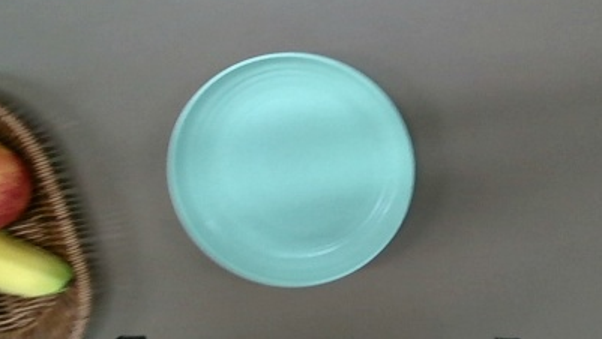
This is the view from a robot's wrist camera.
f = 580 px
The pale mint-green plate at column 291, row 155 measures 19.9 cm across.
